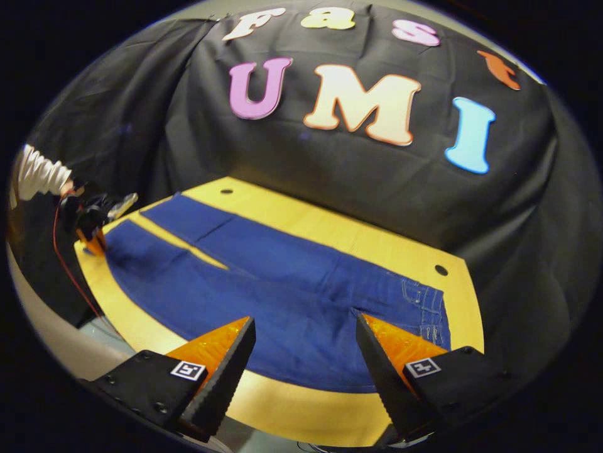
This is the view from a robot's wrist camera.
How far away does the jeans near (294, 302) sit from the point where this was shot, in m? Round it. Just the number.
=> 0.36
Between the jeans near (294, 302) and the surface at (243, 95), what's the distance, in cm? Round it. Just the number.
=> 76
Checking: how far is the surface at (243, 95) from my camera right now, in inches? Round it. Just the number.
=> 22
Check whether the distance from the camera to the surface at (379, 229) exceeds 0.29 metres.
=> Yes
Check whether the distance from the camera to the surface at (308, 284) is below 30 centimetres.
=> No
